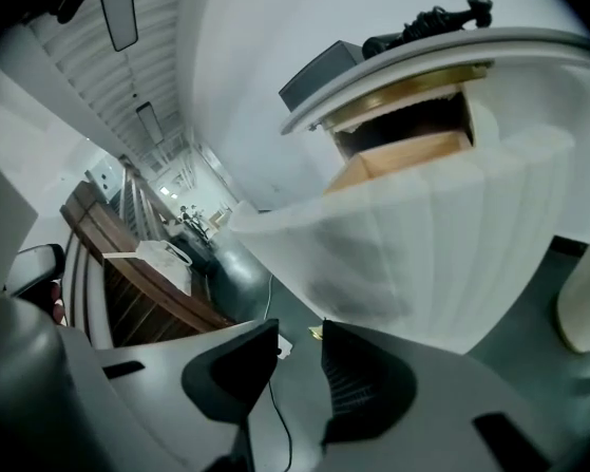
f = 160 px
- Depth-wise, how much farther is the spot at (279, 291) than the spot at (369, 137), in millimetres?
= 787
- Depth-wise, how much farther is the spot at (220, 115) than the spot at (195, 322), in millimetres?
= 691
- Depth-wise, how much farther is the spot at (304, 195) than the spot at (296, 106), in millimetres?
= 1226
- Could you check if the spot at (185, 158) is closer to the camera than 7000 millimetres?
= yes
- Could you work out the distance between the spot at (304, 195) and the spot at (185, 158), in millimetres?
= 4000
- For the log: distance between the spot at (279, 291) and the spot at (369, 137), in millimetres?
= 1040
